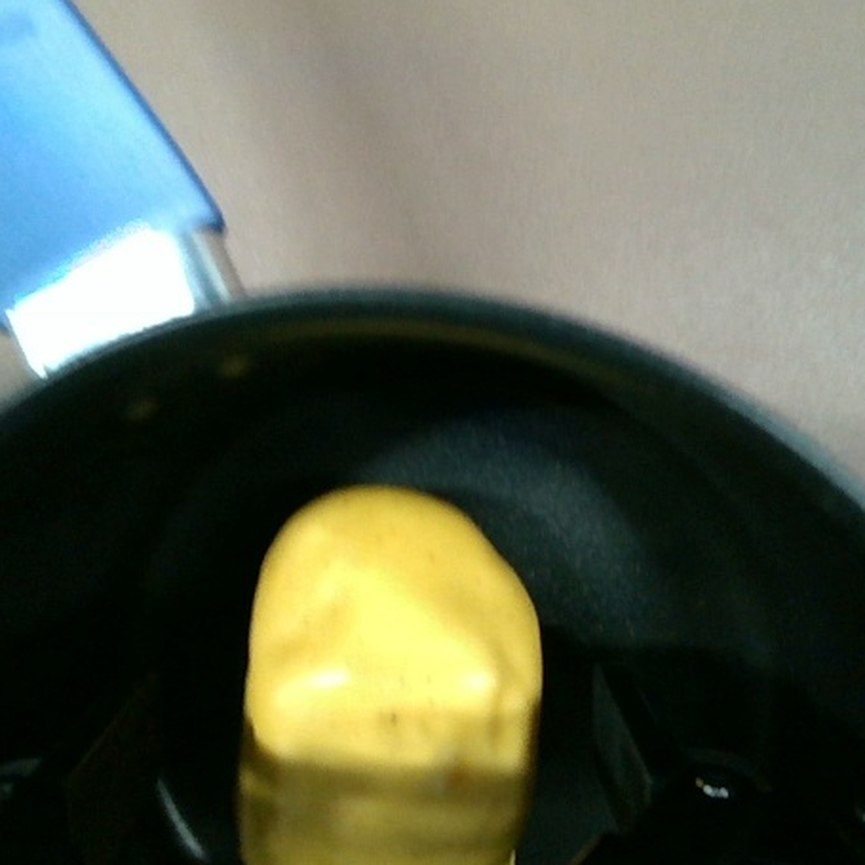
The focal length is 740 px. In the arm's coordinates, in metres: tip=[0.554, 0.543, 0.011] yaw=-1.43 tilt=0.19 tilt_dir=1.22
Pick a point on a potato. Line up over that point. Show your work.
Potato: pixel (388, 658)
Where the gripper would land: (378, 679)
Gap right in the picture ≈ 0.011 m
Gap up in the picture ≈ 0.019 m
Picture right, in the arm's axes = (cos(yaw), sin(yaw)) = (cos(-1.43), sin(-1.43)) = (0.140, -0.990)
Picture up, in the arm's axes = (-sin(yaw), cos(yaw)) = (0.990, 0.140)
Move = gap right × picture right + gap up × picture up = 0.011 × (0.140, -0.990) + 0.019 × (0.990, 0.140) = (0.020, -0.008) m
Target = tip + move = (0.554, 0.543) + (0.020, -0.008) = (0.574, 0.535) m
Length of the move = √(0.020² + (-0.008)²) = 0.022 m
Lined up already (within 0.02 m)? 0.022 ≥ 0.02, so no
